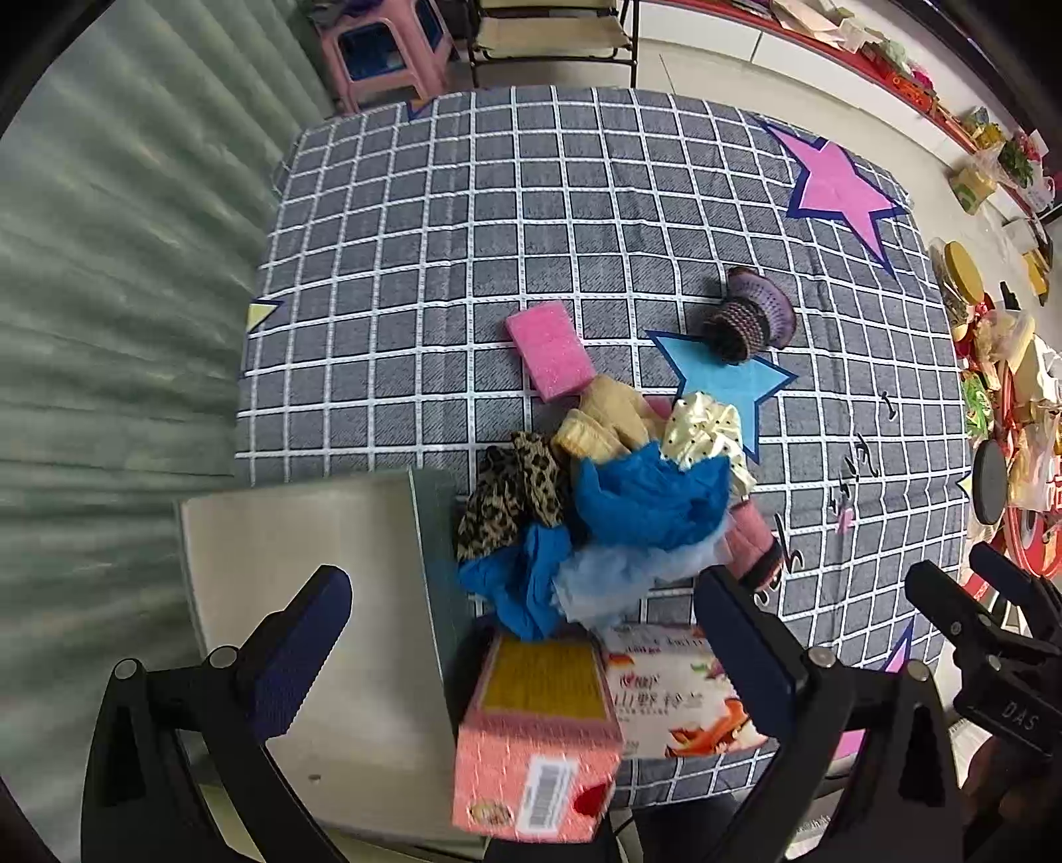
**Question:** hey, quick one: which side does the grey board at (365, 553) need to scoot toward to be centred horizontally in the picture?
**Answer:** right

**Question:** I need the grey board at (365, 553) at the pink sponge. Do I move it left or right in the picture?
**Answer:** right

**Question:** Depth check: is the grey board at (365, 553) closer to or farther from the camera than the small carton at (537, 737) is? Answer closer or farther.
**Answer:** farther

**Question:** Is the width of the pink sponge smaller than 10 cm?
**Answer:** yes

